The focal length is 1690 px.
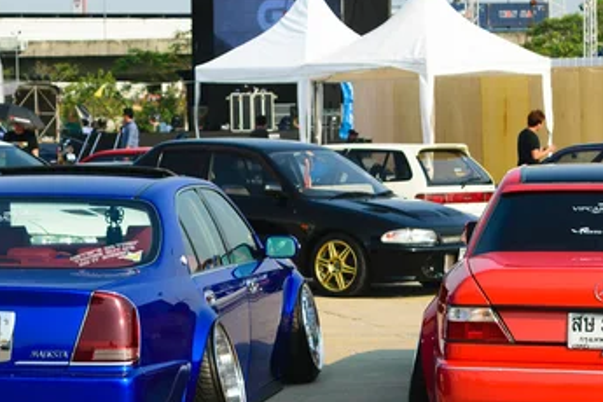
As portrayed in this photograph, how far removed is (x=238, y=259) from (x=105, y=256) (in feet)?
4.93

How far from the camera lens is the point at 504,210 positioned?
8.22m

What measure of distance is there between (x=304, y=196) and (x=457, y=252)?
5.03 ft

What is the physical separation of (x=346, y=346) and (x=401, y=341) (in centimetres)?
50

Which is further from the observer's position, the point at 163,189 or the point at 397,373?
the point at 397,373

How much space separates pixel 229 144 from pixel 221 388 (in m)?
9.01

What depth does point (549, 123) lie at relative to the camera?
27.8 meters

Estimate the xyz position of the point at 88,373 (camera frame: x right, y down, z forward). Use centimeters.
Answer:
(-87, 70, 684)

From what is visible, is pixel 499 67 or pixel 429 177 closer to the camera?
pixel 429 177

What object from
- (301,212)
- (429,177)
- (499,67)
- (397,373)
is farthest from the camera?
(499,67)

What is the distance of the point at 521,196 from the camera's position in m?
8.25

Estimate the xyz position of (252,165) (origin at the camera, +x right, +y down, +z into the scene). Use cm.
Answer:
(-48, -35, 1639)

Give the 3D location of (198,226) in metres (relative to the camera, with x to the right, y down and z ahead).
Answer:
(-0.52, 0.13, 8.43)

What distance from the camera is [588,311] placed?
7.38m

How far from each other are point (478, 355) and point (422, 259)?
27.1ft

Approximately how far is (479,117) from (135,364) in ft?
78.5

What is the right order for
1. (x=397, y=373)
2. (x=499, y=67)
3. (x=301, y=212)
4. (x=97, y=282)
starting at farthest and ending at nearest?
1. (x=499, y=67)
2. (x=301, y=212)
3. (x=397, y=373)
4. (x=97, y=282)

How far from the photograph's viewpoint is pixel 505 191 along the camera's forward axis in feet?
27.2

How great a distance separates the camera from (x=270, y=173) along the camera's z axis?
1632 centimetres

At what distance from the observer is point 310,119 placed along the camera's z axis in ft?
93.6

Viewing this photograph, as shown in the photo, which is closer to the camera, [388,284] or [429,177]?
[388,284]

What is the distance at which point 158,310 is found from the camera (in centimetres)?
719

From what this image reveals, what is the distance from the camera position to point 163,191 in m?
8.13
